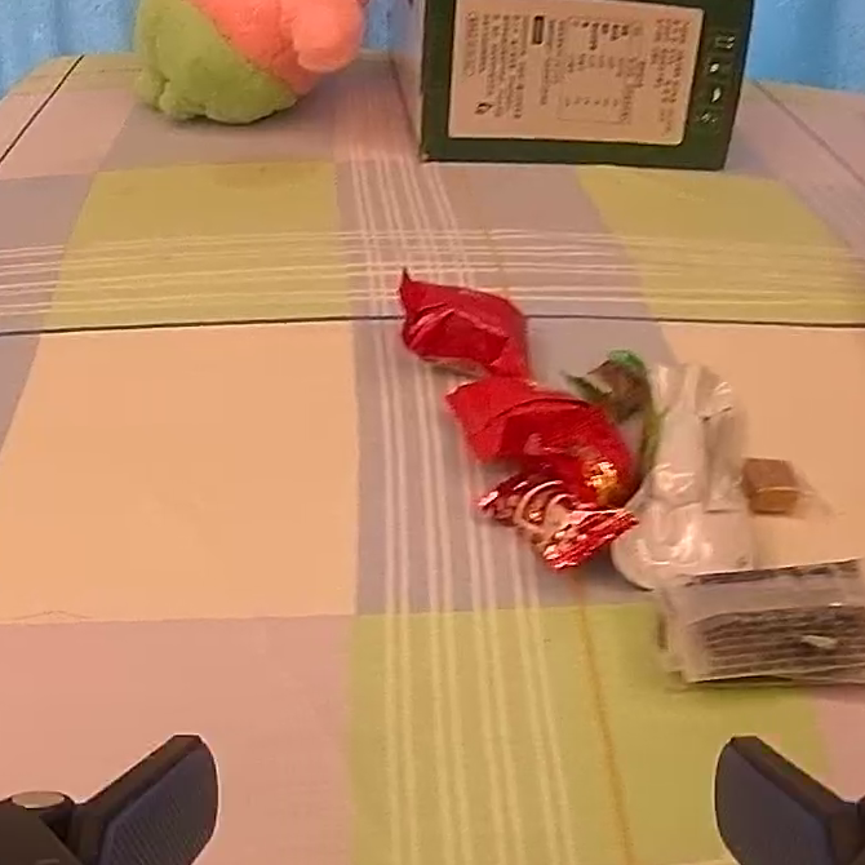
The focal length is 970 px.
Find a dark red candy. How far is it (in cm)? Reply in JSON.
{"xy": [475, 332], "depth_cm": 39.4}
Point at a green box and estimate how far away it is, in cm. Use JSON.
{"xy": [597, 53], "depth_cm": 52.9}
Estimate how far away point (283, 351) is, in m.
0.415
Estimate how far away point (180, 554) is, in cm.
32.8
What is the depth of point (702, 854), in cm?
26.1
